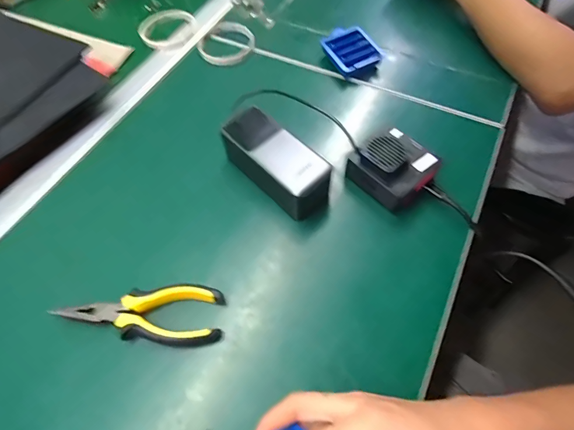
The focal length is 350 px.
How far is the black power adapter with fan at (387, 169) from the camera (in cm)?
37.2
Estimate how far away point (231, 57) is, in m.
0.513
